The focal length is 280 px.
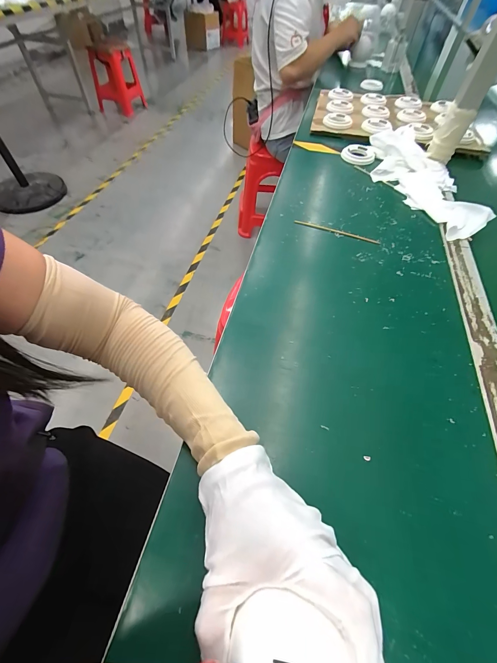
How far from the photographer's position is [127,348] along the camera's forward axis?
27.8 cm

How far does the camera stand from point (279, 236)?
467 mm

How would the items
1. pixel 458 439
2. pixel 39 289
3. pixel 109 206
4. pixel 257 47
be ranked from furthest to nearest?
pixel 109 206
pixel 257 47
pixel 458 439
pixel 39 289

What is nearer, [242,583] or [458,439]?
[242,583]

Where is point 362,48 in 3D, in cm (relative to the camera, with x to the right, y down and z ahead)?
(48.0, -119.3, 118.4)

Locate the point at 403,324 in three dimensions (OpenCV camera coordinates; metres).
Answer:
(0.204, -0.010, 0.369)

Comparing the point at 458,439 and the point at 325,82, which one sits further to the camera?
the point at 325,82

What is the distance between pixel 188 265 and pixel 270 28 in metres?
1.06

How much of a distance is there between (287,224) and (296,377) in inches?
11.87

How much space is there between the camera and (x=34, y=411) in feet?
1.28

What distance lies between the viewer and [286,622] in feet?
0.49

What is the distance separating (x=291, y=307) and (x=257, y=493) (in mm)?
240

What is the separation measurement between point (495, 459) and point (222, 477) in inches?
10.68

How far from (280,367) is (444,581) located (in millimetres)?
219

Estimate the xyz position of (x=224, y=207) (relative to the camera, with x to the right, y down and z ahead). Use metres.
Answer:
(-0.160, -0.838, 1.895)

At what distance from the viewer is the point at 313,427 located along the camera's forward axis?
283 millimetres

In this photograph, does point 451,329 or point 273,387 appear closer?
point 273,387

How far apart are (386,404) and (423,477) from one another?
0.236 ft

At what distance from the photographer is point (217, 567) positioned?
17.3cm

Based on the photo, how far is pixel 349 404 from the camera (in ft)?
0.98

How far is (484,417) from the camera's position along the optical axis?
11.77 inches

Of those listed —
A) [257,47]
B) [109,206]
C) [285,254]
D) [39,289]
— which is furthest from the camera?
[109,206]

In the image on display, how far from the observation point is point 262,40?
3.331 ft
